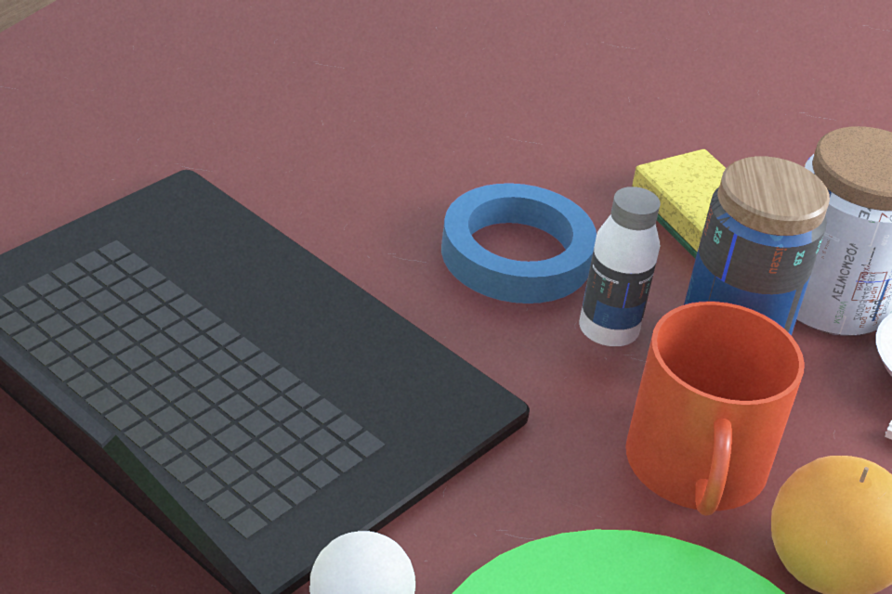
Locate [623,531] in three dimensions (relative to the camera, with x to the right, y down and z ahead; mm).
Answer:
(103, 137, 874)

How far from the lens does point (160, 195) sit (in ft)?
3.559

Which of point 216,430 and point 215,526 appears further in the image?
point 216,430

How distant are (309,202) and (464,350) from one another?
19.0 centimetres

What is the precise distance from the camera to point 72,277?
1.004 metres

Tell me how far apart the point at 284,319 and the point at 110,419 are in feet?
0.468

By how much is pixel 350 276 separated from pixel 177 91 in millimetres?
267

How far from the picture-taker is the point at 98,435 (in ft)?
2.103

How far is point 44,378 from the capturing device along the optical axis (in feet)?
2.174

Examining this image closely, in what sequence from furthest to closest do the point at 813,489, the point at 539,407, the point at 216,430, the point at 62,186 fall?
the point at 62,186
the point at 539,407
the point at 216,430
the point at 813,489

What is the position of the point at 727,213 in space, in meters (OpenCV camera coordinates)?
(0.174, -0.052, 0.930)

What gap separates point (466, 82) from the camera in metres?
1.267

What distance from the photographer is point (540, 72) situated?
129.0 cm

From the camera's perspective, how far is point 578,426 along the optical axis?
96.0cm

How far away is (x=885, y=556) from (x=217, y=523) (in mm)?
373

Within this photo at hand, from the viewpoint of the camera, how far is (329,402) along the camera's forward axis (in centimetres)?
93.6

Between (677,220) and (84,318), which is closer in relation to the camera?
(84,318)

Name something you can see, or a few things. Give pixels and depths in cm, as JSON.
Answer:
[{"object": "bottle", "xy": [622, 269], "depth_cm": 98.1}]
